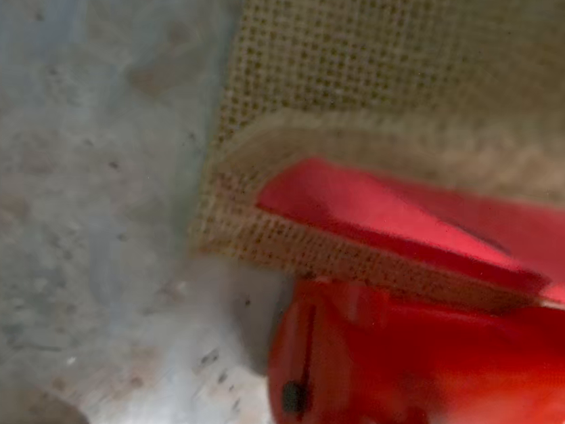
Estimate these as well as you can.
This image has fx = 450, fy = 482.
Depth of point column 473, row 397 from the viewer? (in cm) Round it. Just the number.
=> 10
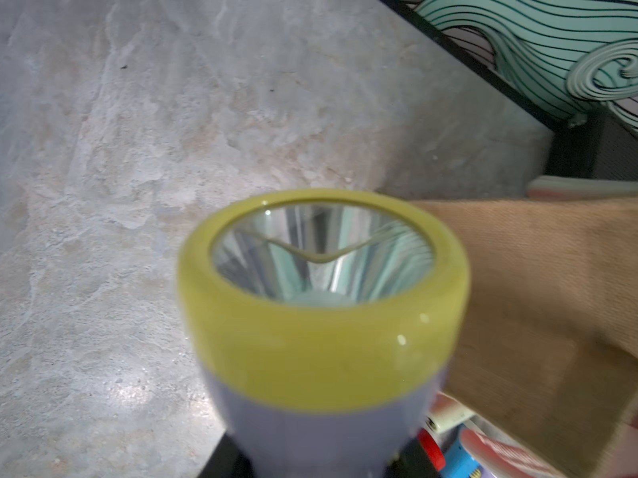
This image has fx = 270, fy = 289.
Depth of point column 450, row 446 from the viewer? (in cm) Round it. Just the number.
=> 39
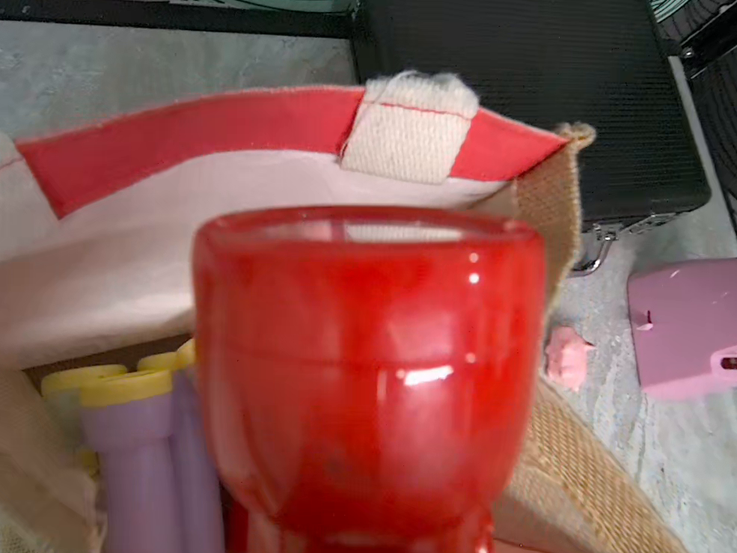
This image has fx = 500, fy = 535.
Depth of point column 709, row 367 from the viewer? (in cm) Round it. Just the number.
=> 41
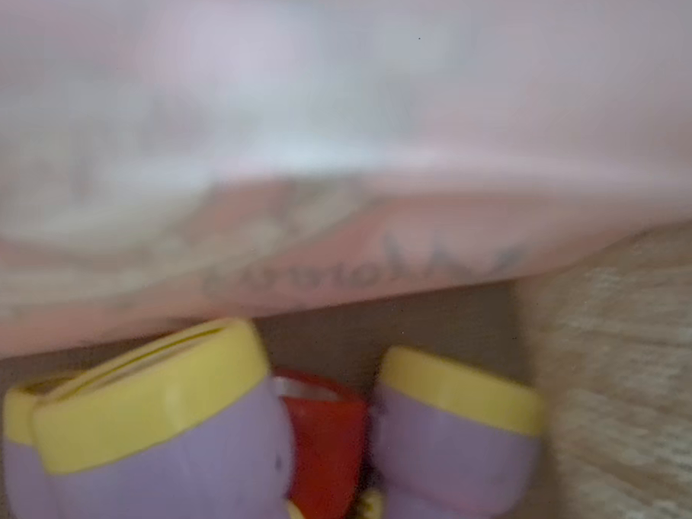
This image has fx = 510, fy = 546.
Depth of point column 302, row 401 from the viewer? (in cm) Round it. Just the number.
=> 13
